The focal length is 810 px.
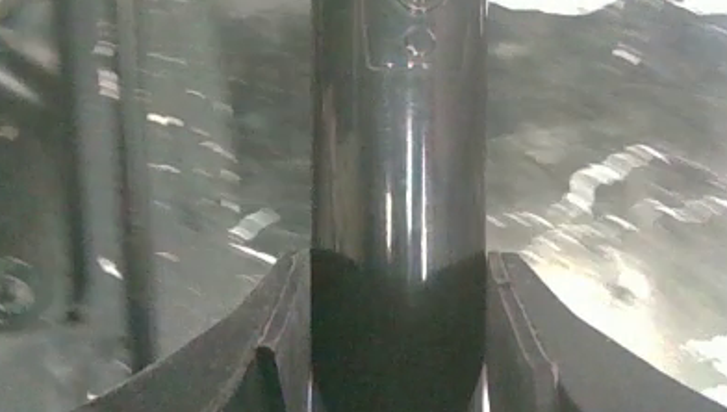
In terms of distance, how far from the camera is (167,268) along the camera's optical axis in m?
0.202

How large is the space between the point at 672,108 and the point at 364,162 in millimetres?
109

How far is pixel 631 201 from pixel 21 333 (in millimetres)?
153

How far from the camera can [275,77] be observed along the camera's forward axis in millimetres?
206

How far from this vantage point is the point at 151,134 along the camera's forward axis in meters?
0.206

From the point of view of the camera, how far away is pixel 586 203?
19.9 centimetres

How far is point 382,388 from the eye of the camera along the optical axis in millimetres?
126

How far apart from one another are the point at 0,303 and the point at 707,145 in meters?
0.178

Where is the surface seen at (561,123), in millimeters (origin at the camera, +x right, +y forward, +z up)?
(50, 201, 21)

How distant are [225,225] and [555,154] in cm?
8.4

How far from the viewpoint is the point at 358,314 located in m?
0.127

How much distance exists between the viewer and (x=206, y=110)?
206mm

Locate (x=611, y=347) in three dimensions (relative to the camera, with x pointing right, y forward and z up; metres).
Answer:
(0.030, 0.095, -0.017)

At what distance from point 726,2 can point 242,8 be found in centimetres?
12.7

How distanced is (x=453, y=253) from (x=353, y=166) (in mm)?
21

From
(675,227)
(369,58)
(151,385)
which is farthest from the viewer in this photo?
(675,227)

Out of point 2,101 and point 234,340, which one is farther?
point 2,101

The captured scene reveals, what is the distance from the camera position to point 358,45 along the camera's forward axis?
0.126 metres

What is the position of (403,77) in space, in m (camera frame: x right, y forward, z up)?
(0.006, 0.124, 0.020)

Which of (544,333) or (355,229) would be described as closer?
(544,333)

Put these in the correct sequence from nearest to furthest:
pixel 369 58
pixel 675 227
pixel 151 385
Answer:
pixel 151 385 < pixel 369 58 < pixel 675 227

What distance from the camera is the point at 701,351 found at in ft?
0.636

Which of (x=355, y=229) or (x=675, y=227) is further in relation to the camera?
(x=675, y=227)
